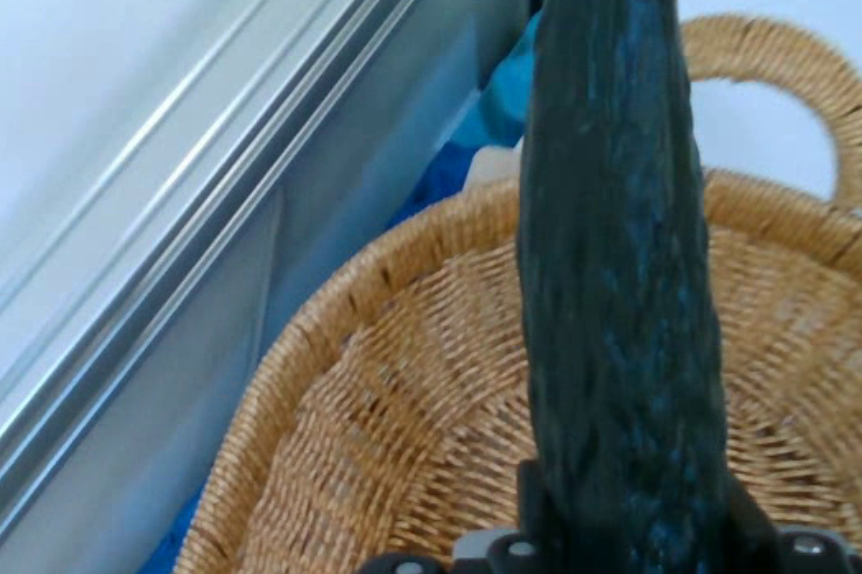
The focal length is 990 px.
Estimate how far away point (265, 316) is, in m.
0.612
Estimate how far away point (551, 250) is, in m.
0.147
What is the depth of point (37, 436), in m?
0.453
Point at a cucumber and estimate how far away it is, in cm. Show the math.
Pixel: (624, 280)
Opposite edges: (521, 316), (712, 307)
Size in the image = √((712 − 521)² + (316 − 307)²) = 191 px
Real size ≈ 2.8 cm
Depth = focal length × real size ÷ size in the image = 990 × 2.8 ÷ 191 = 14.5 cm
